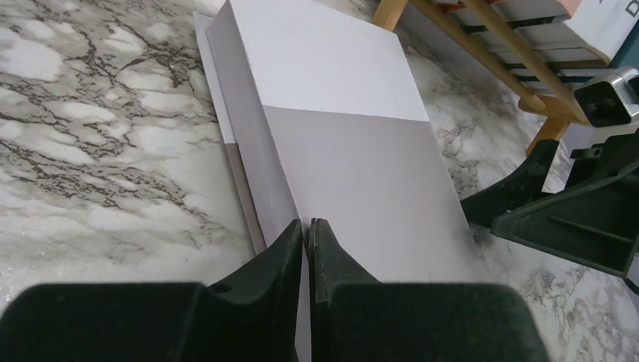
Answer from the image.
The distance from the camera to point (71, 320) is 1.2in.
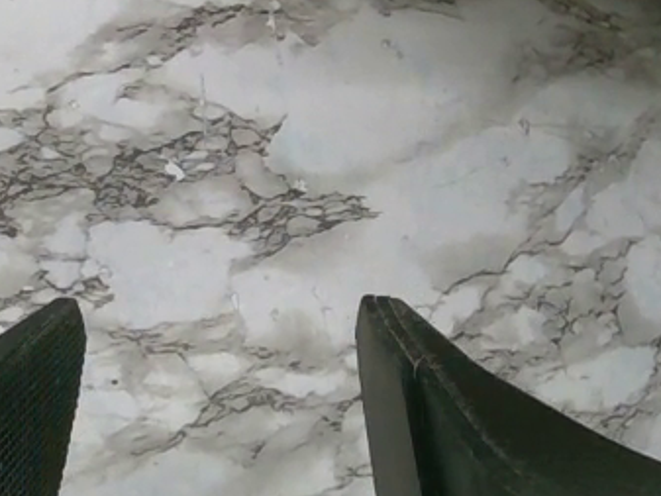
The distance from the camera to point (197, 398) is 12.5in.
